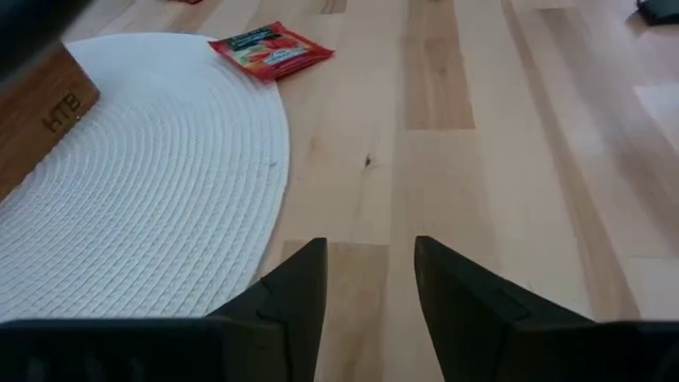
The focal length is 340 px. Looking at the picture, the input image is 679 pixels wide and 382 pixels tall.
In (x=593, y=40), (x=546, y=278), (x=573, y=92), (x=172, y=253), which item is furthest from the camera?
(x=593, y=40)

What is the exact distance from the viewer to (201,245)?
16.1 cm

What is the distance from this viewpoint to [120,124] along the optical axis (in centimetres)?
22.8

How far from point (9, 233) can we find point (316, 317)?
0.629ft

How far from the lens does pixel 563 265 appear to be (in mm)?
139

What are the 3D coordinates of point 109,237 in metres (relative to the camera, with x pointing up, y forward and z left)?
(-0.022, 0.170, 0.116)

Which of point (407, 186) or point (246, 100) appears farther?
point (246, 100)

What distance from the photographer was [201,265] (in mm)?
154

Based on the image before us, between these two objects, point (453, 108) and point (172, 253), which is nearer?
point (172, 253)

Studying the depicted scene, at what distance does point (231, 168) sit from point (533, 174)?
15.7cm

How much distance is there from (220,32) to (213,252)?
0.740 ft

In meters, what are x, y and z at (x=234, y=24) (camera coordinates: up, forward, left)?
(0.151, 0.306, 0.096)

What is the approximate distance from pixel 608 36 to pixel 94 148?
346 millimetres

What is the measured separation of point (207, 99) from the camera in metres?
0.24

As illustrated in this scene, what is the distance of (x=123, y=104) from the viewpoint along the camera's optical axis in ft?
0.80

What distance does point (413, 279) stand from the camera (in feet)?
0.47

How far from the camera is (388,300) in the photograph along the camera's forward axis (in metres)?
0.14

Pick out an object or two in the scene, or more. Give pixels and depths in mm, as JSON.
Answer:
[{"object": "red tea sachet", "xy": [273, 51], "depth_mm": 251}, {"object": "white woven round mat", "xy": [139, 202], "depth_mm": 183}, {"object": "brown wooden box", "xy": [42, 110], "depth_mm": 208}]
